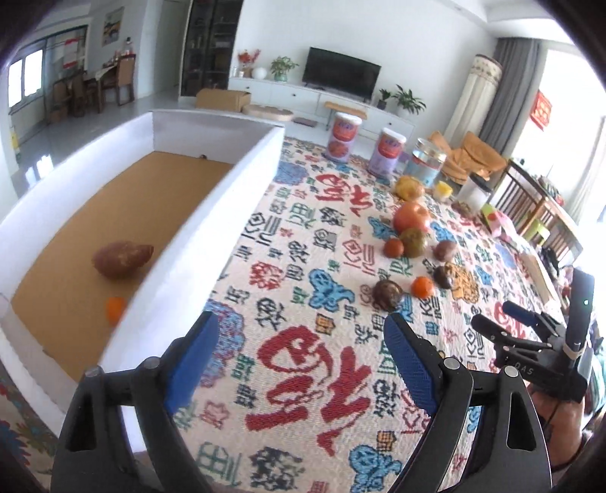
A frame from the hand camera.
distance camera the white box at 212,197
0.201 metres
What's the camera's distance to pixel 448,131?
2.195 metres
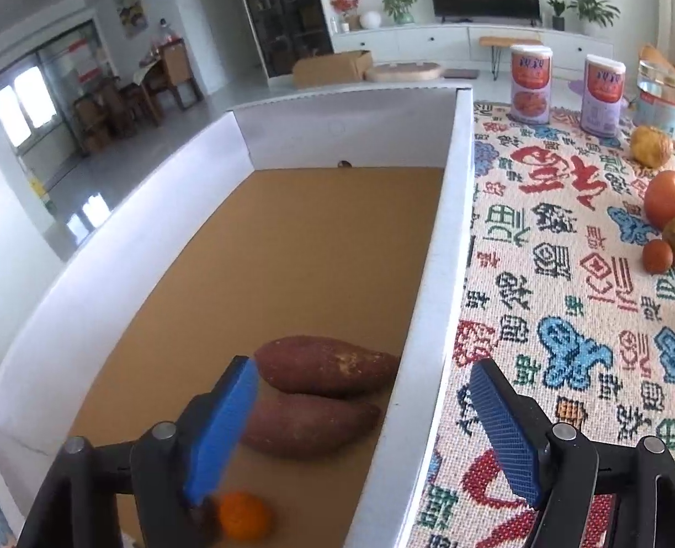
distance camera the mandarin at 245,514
0.147 metres
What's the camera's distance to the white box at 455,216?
0.160 metres
